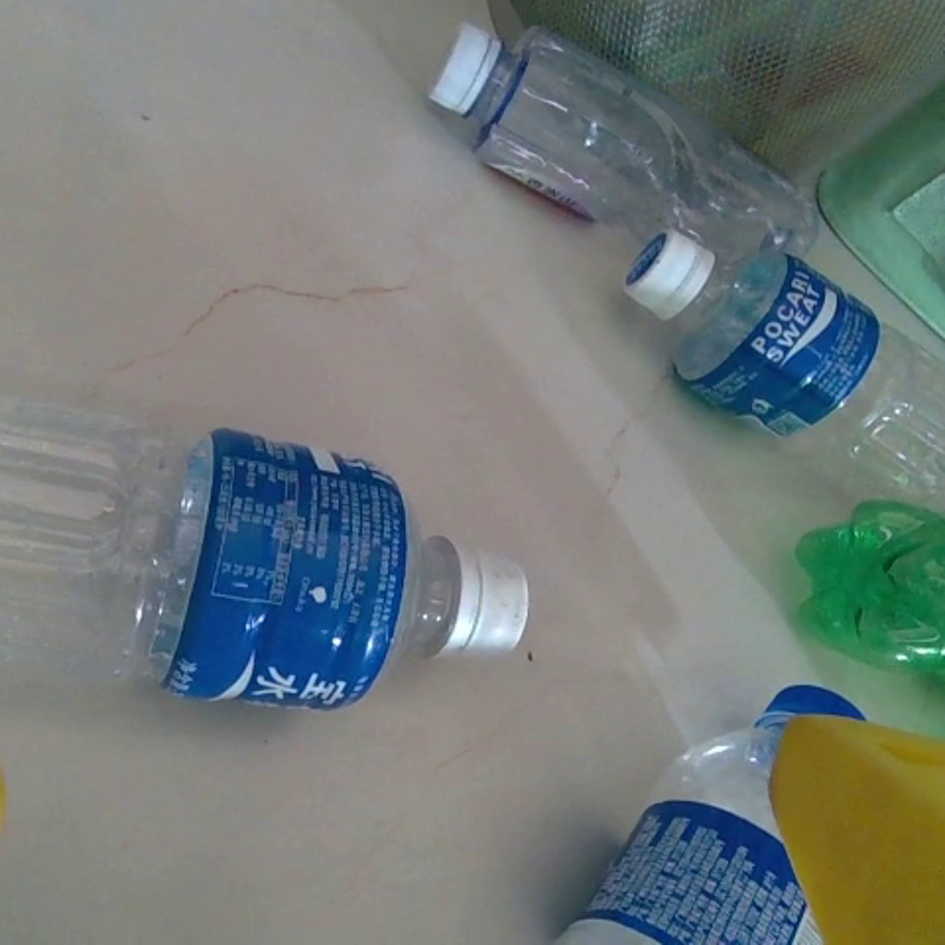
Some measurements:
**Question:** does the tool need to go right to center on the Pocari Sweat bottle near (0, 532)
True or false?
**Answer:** False

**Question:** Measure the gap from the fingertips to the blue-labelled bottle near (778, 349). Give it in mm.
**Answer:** Approximately 262 millimeters

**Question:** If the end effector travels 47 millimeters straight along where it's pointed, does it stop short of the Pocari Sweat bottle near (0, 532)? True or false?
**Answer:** True

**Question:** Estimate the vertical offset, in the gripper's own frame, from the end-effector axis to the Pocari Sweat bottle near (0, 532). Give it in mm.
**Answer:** 30 millimeters down

